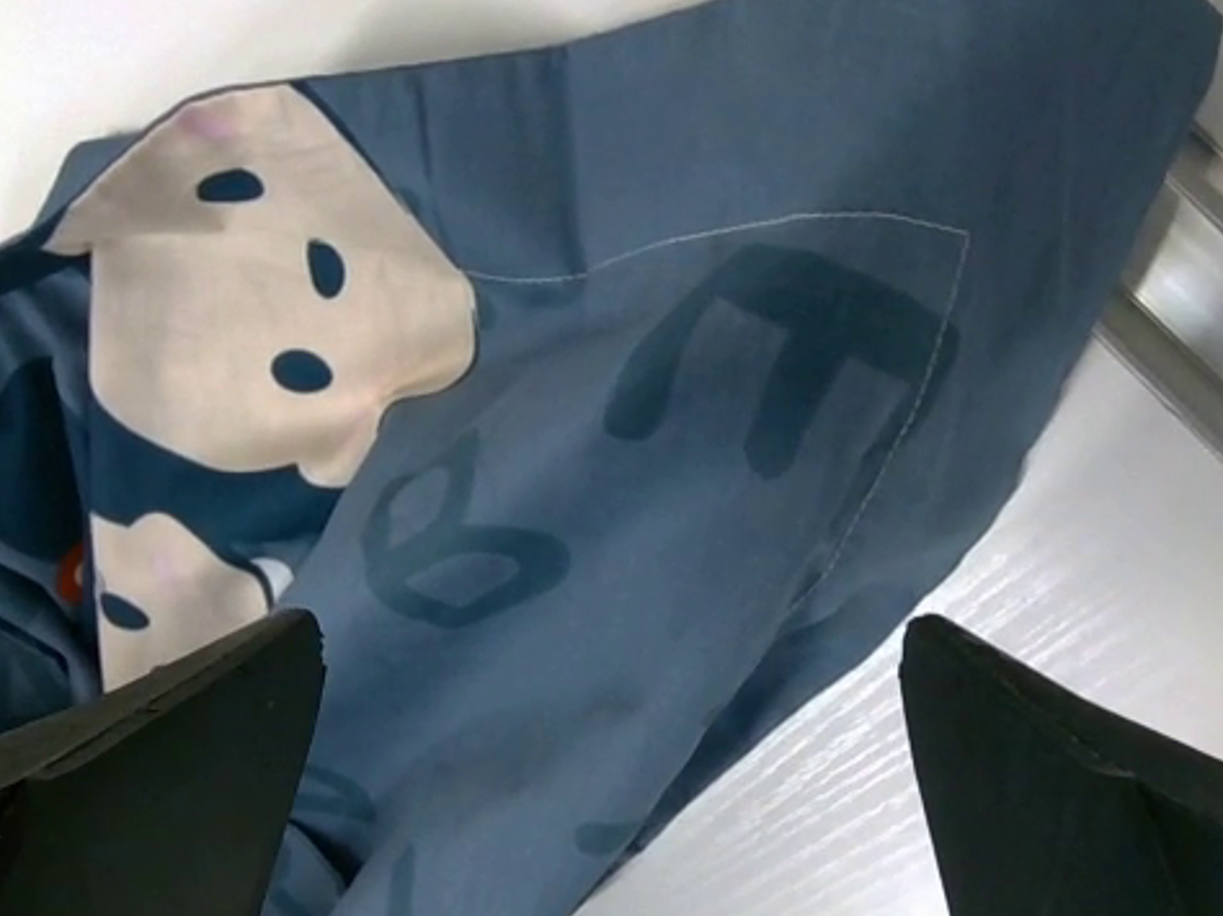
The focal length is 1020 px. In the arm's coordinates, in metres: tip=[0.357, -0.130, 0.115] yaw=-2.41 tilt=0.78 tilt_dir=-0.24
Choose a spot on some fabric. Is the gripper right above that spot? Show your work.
Fabric: pixel (605, 370)
Spot straight below the gripper: (780, 530)
Offset right in the image ~ -0.036 m
Offset up in the image ~ 0.031 m
Image right, in the arm's axes = (cos(yaw), sin(yaw)) = (cos(-2.41), sin(-2.41)) = (-0.744, -0.668)
Image up, in the arm's axes = (-sin(yaw), cos(yaw)) = (0.668, -0.744)
Move = offset right * image right + offset up * image up = -0.036 * (-0.744, -0.668) + 0.031 * (0.668, -0.744) = (0.047, 0.001) m
Goal = tip + move = (0.357, -0.130) + (0.047, 0.001) = (0.404, -0.129) m
Length of the move = sqrt(0.047**2 + 0.001**2) = 0.047 m
Lined up (within 0.02 m)? 0.047 >= 0.02, so no
